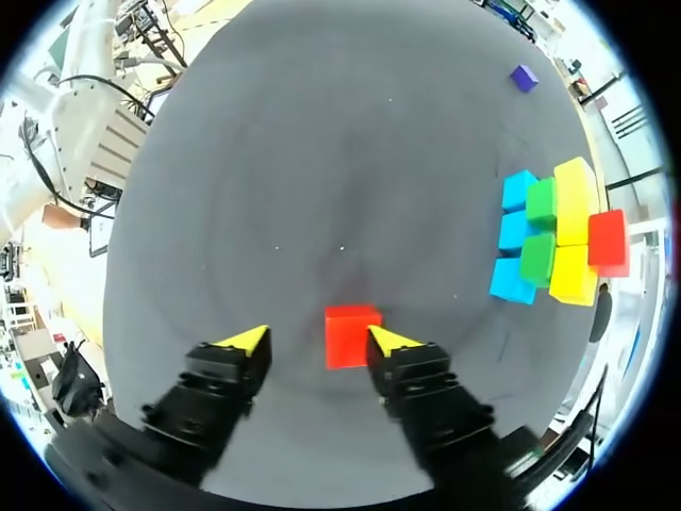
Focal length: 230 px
The point at column 347, row 245 — depth, in m? Digits only. 0.142
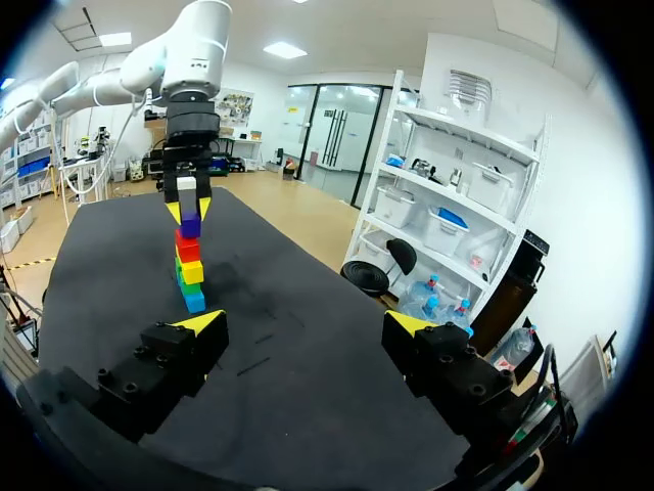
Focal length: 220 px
The point at column 319, row 355 — depth, in m? Digits only. 0.306
